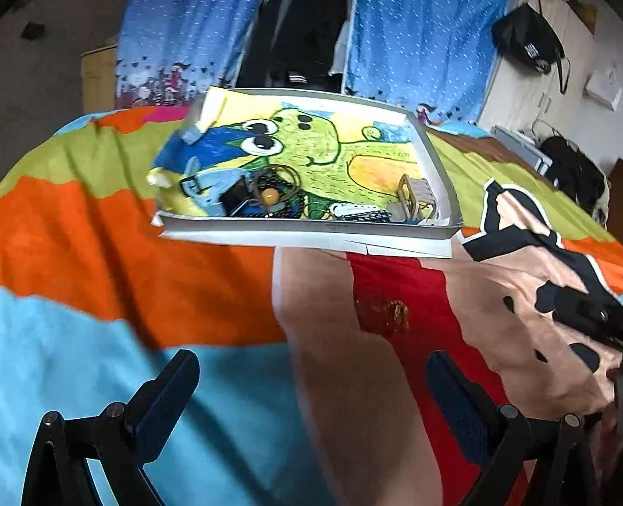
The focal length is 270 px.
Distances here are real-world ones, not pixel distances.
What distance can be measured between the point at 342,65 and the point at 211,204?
1.11 meters

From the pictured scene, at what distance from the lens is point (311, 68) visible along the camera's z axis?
0.97m

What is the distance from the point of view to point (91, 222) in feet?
0.74

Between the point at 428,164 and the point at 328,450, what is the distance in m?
0.38

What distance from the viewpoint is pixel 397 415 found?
15.6 centimetres

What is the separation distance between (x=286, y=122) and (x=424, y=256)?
27.1 centimetres

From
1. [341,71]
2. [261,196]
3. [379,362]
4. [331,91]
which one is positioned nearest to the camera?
[379,362]

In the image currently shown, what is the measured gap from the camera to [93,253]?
0.20 meters

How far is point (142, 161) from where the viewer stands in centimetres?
32.4

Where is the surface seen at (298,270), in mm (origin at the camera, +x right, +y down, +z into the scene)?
(-13, 17, 264)

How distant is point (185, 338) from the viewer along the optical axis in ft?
0.55

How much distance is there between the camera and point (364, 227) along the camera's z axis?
27.7cm

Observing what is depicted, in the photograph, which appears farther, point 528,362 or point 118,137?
point 118,137

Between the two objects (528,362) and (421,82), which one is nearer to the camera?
(528,362)

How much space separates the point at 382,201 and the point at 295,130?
16.5cm

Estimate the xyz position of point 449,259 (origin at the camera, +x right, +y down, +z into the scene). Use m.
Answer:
(0.176, 0.005, 0.312)

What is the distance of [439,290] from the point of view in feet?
0.90

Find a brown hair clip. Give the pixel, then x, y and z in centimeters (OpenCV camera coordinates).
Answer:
(389, 315), at (7.8, 6.1, 25.5)

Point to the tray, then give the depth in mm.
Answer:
(308, 229), 274 mm
